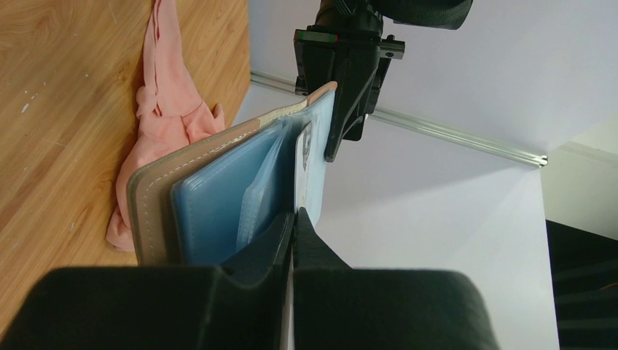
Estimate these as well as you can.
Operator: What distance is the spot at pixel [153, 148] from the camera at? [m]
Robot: I'd say 0.422 m.
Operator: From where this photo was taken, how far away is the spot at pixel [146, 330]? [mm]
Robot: Close to 30 mm.
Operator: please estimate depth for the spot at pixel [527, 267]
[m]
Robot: Depth: 0.802 m.
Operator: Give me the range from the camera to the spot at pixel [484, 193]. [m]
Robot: That's 0.884 m.
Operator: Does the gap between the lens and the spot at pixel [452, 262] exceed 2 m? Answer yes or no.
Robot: No
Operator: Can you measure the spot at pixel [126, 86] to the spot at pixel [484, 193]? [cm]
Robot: About 89.7 cm, straight-line.
